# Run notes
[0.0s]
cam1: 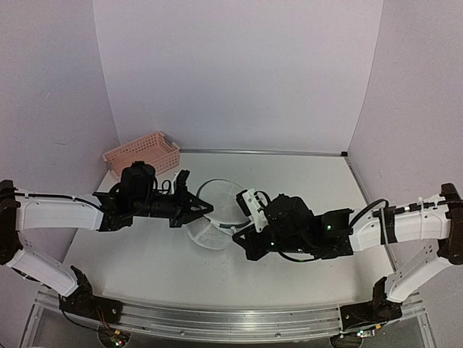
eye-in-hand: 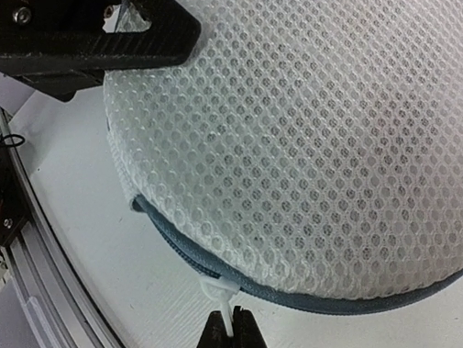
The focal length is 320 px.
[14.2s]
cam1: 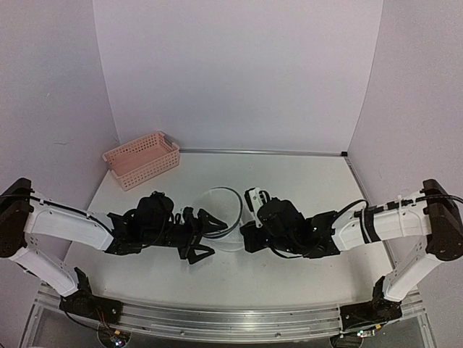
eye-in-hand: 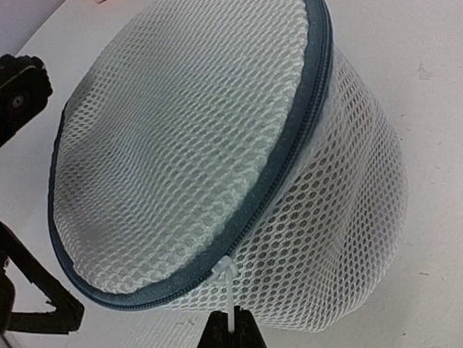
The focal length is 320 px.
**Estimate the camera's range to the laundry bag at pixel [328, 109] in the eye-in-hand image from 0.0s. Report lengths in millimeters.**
83

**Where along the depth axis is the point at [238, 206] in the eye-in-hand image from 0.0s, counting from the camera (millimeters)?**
78

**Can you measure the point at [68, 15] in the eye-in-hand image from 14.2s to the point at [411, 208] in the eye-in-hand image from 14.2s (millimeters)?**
590

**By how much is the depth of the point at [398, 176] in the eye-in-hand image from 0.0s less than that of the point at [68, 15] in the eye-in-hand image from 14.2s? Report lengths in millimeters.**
391

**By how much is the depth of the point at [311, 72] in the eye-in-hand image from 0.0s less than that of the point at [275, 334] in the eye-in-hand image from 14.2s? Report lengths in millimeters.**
107

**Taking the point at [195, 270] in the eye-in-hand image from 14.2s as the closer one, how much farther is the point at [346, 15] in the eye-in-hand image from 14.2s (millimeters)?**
208

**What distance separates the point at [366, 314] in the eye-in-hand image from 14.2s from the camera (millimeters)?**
184

